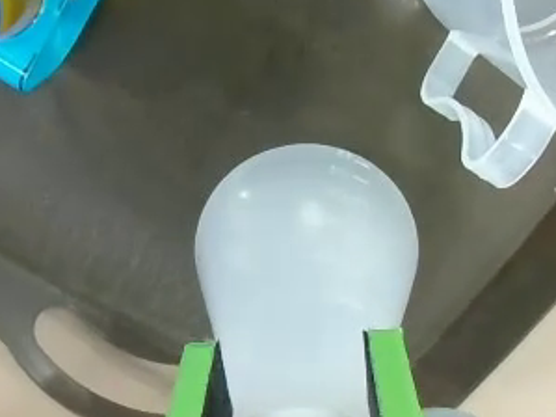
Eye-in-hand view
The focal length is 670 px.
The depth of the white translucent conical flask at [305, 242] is 20.6 centimeters.
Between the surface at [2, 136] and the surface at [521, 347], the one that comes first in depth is the surface at [2, 136].
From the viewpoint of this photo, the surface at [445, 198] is 28.5 centimeters away.
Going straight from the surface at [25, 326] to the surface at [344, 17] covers 19.1 centimeters.
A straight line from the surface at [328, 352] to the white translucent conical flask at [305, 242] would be 5.1 centimeters long.
